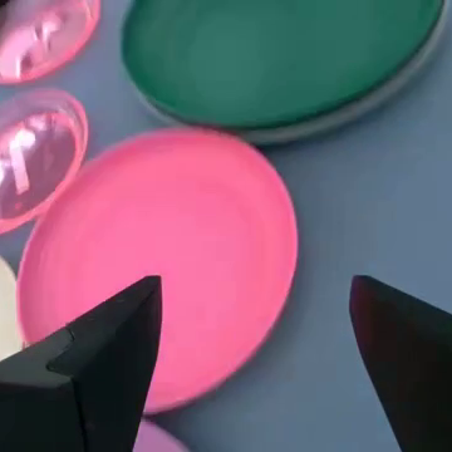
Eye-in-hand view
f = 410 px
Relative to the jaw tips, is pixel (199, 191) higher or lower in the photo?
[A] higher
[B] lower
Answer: A
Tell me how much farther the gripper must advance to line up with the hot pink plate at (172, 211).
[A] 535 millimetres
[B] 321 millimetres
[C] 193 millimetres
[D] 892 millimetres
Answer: C
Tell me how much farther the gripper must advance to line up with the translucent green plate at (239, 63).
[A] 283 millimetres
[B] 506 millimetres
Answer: A
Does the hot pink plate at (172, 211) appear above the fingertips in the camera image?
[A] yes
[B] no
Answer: A
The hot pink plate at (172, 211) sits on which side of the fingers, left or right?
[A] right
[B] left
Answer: B
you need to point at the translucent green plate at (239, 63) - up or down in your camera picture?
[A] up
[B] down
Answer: A
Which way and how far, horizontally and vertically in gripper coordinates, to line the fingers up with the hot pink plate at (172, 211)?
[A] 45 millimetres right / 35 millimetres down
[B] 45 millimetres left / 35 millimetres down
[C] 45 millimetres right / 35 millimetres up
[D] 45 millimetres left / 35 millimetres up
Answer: B
